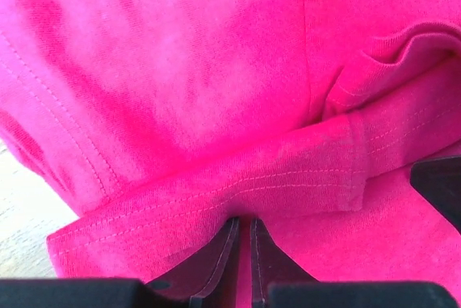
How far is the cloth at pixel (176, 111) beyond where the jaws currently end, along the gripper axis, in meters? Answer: 0.025
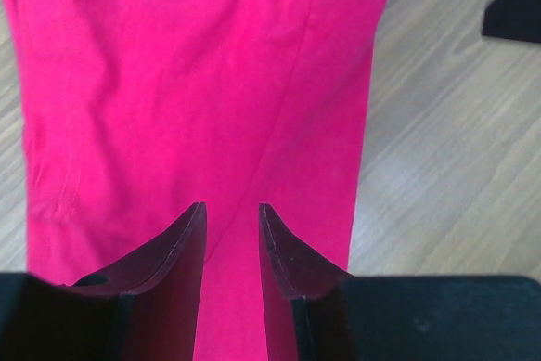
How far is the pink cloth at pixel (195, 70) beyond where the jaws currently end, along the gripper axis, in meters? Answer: 0.102
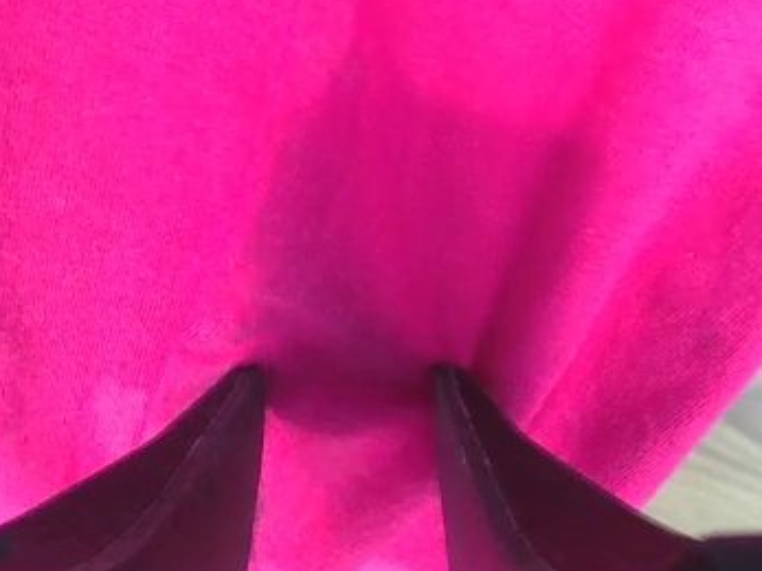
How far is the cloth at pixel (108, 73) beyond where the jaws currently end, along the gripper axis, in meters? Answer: 0.016
